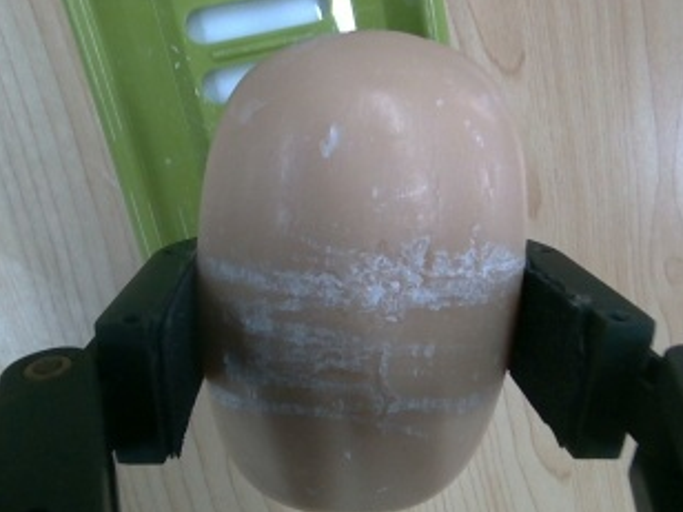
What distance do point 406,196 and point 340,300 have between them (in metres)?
0.017

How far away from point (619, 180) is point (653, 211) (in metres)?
0.019

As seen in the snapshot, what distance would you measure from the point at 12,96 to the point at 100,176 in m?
0.034

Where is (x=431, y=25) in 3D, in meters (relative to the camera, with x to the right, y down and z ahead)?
(0.023, -0.059, 0.124)

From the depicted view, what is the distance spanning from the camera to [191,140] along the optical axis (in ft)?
0.447

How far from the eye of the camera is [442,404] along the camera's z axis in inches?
2.87

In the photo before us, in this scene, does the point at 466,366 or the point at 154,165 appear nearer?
the point at 466,366

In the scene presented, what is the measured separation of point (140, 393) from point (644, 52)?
0.192m

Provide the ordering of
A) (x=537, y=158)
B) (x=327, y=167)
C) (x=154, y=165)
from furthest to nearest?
(x=537, y=158) > (x=154, y=165) > (x=327, y=167)

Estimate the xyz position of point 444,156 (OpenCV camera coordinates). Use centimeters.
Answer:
(1.4, -1.4, 6.6)

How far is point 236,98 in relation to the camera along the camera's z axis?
70mm

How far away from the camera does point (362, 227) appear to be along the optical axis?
6.4 cm

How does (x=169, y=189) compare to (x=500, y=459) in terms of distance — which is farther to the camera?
(x=500, y=459)

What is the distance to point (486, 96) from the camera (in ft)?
0.232

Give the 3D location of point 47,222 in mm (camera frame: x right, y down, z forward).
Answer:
(-93, -11, 150)

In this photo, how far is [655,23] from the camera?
0.554 feet

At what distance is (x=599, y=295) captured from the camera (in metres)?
0.074

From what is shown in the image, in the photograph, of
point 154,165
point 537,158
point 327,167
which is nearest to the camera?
point 327,167

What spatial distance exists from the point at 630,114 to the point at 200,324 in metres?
0.169

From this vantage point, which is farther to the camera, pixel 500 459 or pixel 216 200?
pixel 500 459

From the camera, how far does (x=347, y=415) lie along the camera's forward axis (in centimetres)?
7.2

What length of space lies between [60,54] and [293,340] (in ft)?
0.424

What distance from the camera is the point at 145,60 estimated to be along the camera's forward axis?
0.408 feet
